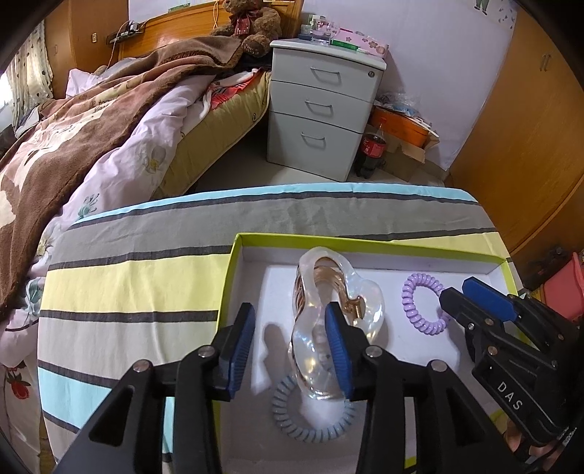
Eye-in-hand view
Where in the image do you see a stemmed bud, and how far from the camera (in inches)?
I can't answer that: there isn't a stemmed bud in the photo.
